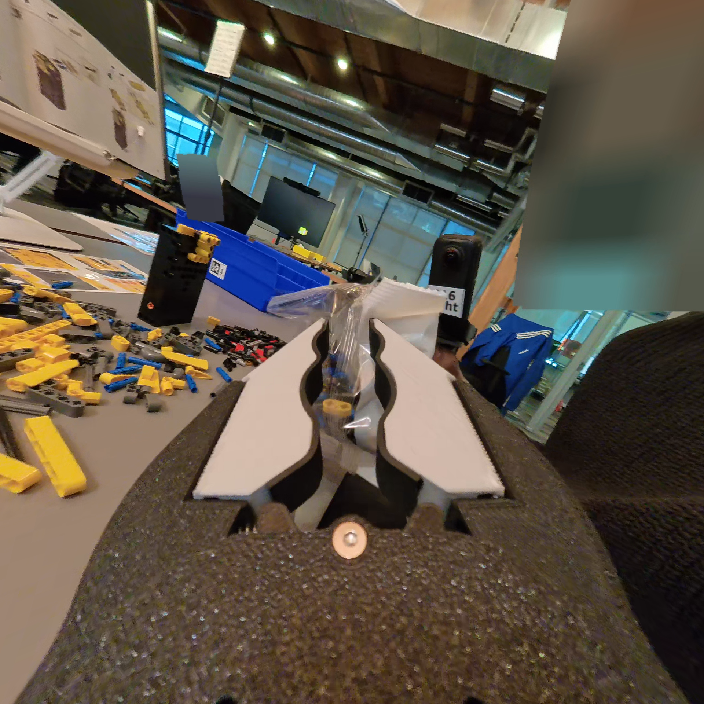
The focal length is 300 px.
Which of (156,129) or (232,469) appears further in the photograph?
(156,129)

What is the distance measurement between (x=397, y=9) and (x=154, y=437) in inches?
127.14

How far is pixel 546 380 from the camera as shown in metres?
4.292

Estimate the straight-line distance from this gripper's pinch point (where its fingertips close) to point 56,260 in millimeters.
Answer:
442

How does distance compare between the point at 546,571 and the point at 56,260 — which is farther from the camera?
the point at 56,260

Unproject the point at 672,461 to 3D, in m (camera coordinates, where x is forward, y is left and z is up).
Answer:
(0.169, -0.184, -0.063)

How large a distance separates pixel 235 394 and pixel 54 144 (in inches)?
18.80

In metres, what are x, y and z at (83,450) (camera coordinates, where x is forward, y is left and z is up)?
(0.158, 0.144, -0.053)

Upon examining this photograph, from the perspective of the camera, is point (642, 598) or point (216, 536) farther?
point (642, 598)

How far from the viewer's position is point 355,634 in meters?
0.042

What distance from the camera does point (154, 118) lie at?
470 millimetres

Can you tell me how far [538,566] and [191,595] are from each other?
58 millimetres

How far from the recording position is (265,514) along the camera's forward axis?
2.31 inches

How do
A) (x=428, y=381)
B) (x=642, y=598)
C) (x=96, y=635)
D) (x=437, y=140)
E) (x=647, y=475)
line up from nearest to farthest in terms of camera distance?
(x=96, y=635)
(x=428, y=381)
(x=642, y=598)
(x=647, y=475)
(x=437, y=140)

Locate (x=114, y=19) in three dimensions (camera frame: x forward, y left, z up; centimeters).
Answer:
(39.6, 31.9, 44.7)

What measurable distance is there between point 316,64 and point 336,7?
8.299 ft

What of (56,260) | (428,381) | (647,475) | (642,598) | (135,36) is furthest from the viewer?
(135,36)

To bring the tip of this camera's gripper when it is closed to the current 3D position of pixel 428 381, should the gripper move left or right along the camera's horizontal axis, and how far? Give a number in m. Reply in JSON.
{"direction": "right", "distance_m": 0.024}

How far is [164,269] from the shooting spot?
305 mm

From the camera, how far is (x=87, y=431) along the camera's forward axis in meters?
0.169

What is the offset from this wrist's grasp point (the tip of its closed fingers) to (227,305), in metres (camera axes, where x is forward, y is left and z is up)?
(0.360, 0.216, 0.067)

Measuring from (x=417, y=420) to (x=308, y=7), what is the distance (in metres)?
3.765

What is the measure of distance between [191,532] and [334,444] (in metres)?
0.212

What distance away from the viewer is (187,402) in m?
0.231

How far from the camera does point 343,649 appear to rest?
4.0 cm

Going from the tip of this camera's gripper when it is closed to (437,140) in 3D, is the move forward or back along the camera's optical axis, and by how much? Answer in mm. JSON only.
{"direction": "forward", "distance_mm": 4124}

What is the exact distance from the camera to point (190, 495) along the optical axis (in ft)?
0.206
